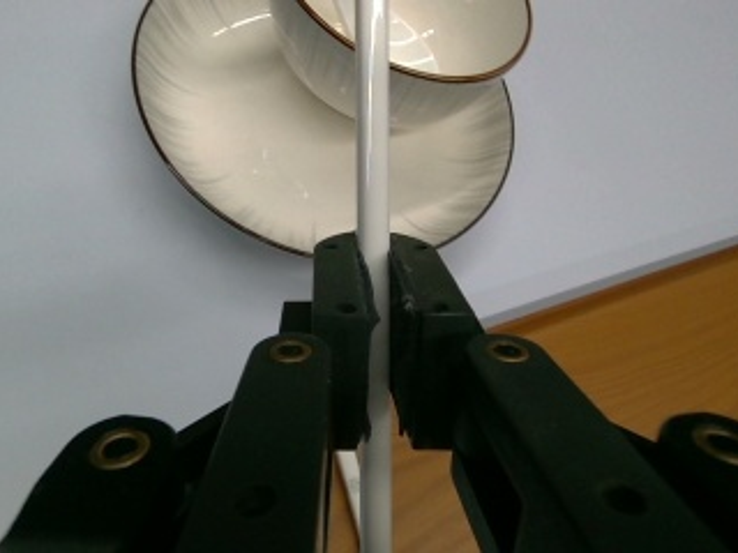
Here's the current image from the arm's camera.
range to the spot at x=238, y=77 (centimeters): 24.1
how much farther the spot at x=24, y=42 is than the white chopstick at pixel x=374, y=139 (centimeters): 12.3
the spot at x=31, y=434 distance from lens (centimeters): 17.2
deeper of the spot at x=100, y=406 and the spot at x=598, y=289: spot at x=598, y=289
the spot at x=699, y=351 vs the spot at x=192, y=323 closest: spot at x=192, y=323
